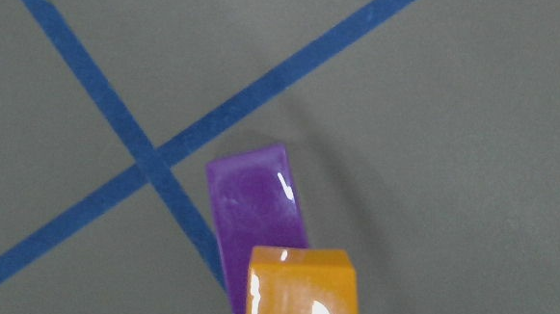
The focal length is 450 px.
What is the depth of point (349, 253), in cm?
18.4
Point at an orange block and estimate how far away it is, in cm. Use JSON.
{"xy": [302, 289], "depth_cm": 13.0}
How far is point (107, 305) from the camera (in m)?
0.19
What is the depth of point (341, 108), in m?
0.18
